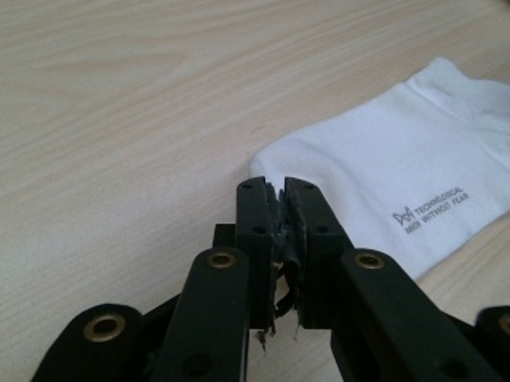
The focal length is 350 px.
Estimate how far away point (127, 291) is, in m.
0.125
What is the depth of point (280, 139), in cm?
16.4
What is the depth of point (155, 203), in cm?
14.2
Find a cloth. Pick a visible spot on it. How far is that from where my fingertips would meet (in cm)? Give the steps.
Where the fingertips would meet: at (274, 213), depth ≈ 11.4 cm
Cloth: at (422, 163), depth ≈ 17.1 cm
Forward = object depth - fingertip depth = 17.1 - 11.4 = 5.7 cm
Right of the fingertips ≈ 7.9 cm
Down from the fingertips ≈ -2.1 cm
Total distance = √(forward² + right² + down²) = √(5.7² + 7.9² + (-2.1)²) = 10.0 cm
